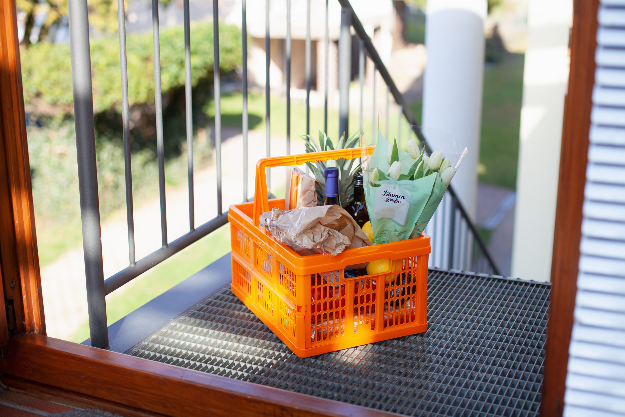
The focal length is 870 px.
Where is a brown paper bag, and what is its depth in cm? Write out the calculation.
Location: (315, 229)
Edges: (260, 221), (366, 236)
Size in pixels = sqrt((366 - 260)**2 + (236 - 221)**2) = 107 px
Actual size ~ 24.1 cm
Depth = focal length * actual size / size in pixels = 870 * 24.1 / 107 = 196.0 cm
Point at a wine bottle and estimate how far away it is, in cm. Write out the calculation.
Location: (358, 202)
Edges: (357, 172), (360, 226)
Size in pixels = sqrt((360 - 357)**2 + (226 - 172)**2) = 54 px
Actual size ~ 13.7 cm
Depth = focal length * actual size / size in pixels = 870 * 13.7 / 54 = 220.7 cm
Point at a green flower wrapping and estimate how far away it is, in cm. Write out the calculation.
Location: (404, 189)
Edges: (381, 242), (417, 146)
Size in pixels = sqrt((417 - 381)**2 + (242 - 146)**2) = 103 px
Actual size ~ 23.8 cm
Depth = focal length * actual size / size in pixels = 870 * 23.8 / 103 = 201.0 cm
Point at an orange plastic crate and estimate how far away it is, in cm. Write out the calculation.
Location: (322, 280)
Edges: (232, 235), (427, 329)
Size in pixels = sqrt((427 - 232)**2 + (329 - 235)**2) = 216 px
Actual size ~ 51.3 cm
Depth = focal length * actual size / size in pixels = 870 * 51.3 / 216 = 206.6 cm
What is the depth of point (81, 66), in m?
1.937
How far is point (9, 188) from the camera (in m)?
2.018
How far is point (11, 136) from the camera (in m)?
2.000
